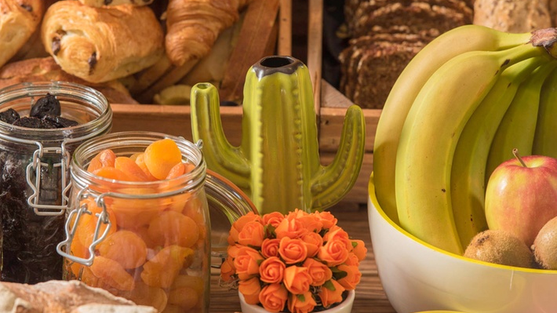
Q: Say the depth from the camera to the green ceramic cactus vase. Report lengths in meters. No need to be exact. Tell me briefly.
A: Somewhere near 1.03 meters.
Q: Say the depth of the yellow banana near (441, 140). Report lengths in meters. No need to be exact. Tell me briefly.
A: Somewhere near 0.99 meters.
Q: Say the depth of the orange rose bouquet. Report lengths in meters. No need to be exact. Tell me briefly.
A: Somewhere near 0.94 meters.
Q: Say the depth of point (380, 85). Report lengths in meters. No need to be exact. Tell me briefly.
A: Somewhere near 1.32 meters.
